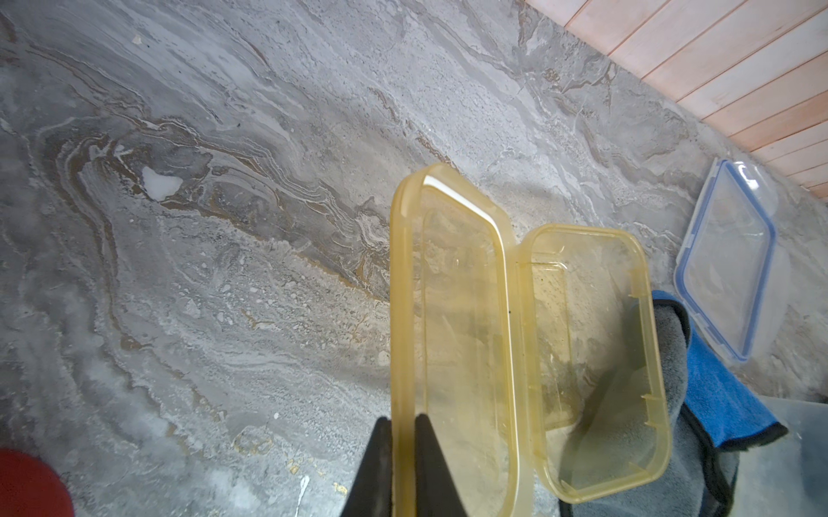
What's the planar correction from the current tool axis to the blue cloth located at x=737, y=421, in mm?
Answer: Right by 324 mm, then down by 167 mm
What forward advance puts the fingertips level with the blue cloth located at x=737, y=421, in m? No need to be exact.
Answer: Approx. 0.13 m
